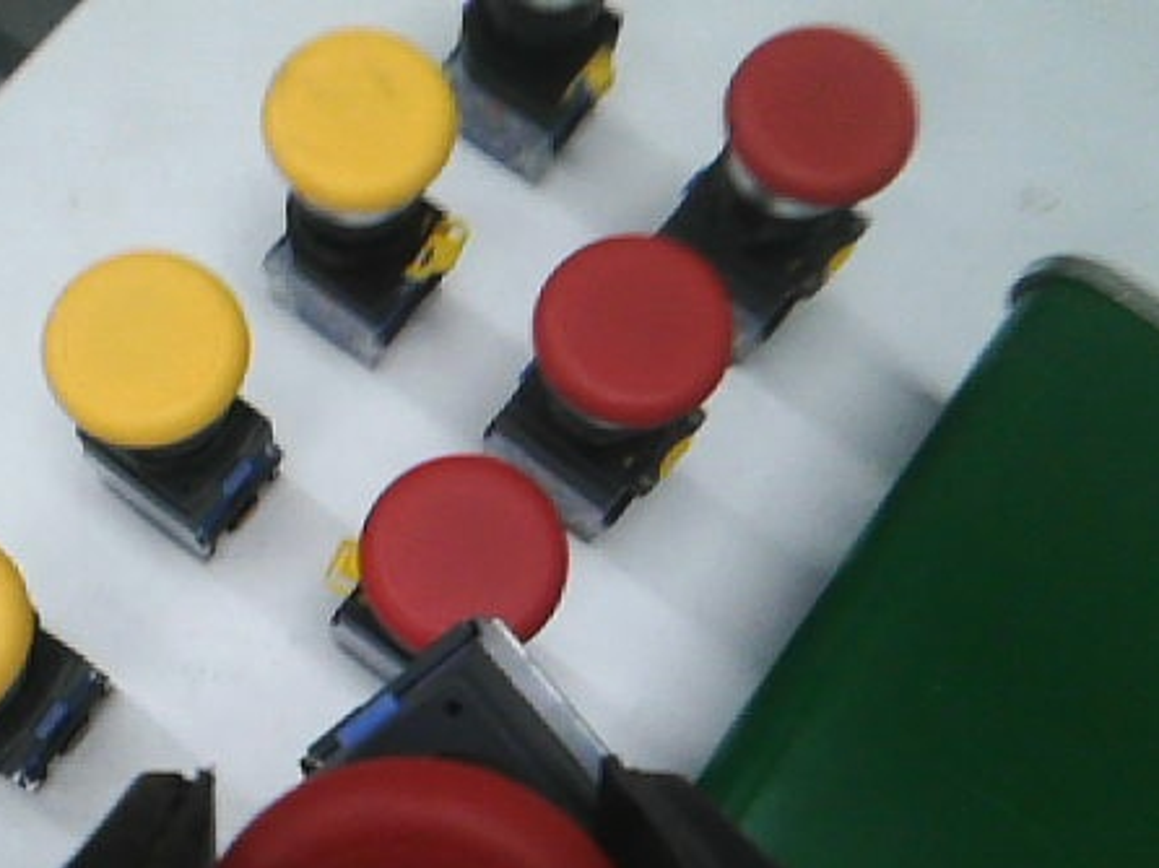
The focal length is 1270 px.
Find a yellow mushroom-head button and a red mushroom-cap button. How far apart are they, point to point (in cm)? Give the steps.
Yellow mushroom-head button: pixel (362, 110), depth ~ 25.2 cm
Red mushroom-cap button: pixel (819, 110), depth ~ 25.5 cm
Gap in the image plane ~ 9.1 cm
Depth gap = 25.5 - 25.2 = 0.3 cm
Straight-line distance = sqrt(gap in the image plane**2 + depth gap**2) = sqrt(9.1**2 + 0.3**2) = 9.1 cm
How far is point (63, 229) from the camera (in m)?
0.33
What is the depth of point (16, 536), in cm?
30.6
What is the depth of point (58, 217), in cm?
32.8
